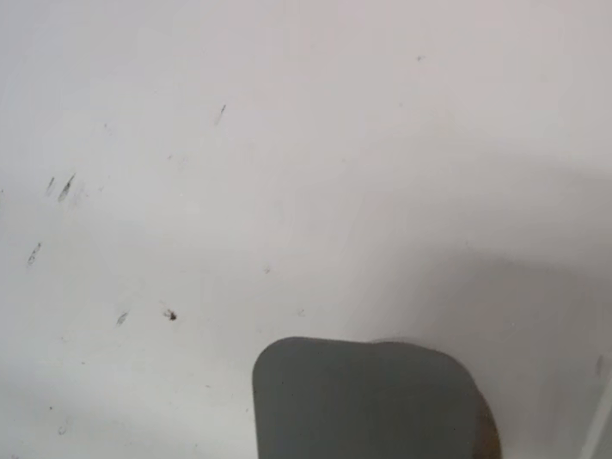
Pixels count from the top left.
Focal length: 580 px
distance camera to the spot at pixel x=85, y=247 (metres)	0.32
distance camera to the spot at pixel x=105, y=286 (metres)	0.31
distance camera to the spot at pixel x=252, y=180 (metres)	0.32
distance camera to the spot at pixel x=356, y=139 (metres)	0.32
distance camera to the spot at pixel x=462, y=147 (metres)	0.30
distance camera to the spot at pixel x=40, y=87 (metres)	0.38
